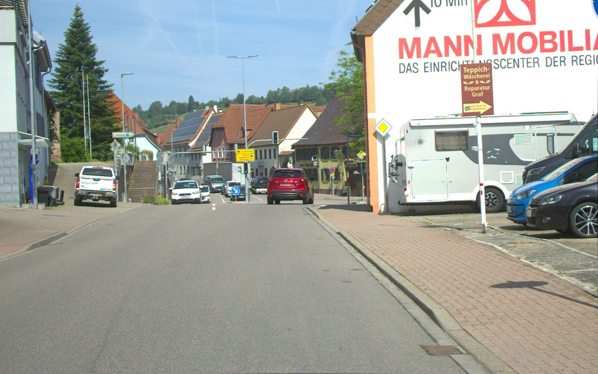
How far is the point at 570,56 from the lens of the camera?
107 feet

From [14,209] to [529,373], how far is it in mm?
30507

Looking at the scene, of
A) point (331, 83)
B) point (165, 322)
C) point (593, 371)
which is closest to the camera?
point (593, 371)

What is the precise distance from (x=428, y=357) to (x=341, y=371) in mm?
1092

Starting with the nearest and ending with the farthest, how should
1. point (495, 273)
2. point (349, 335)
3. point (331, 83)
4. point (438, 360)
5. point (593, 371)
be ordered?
point (593, 371) < point (438, 360) < point (349, 335) < point (495, 273) < point (331, 83)

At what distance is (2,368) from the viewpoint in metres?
8.25

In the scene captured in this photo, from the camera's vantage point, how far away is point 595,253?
15.8 m

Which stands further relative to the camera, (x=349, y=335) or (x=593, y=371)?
(x=349, y=335)

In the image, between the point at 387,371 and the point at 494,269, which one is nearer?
the point at 387,371

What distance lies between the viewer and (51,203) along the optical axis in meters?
38.7

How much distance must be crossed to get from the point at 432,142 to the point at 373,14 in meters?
5.14

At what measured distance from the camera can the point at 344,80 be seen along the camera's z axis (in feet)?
193

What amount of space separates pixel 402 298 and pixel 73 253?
9.71 meters

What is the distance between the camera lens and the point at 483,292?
40.0ft

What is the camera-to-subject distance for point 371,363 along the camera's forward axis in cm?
862

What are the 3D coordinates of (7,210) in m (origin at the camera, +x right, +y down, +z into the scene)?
(-9.19, 0.85, 33.82)

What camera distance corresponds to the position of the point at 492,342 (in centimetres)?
938

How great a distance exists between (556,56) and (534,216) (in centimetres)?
1418

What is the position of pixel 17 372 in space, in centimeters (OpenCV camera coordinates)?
(-210, 142, 803)

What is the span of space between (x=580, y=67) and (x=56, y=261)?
20204 mm

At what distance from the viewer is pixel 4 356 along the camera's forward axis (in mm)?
8970

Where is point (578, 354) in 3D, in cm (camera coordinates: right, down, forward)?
(229, 139, 870)
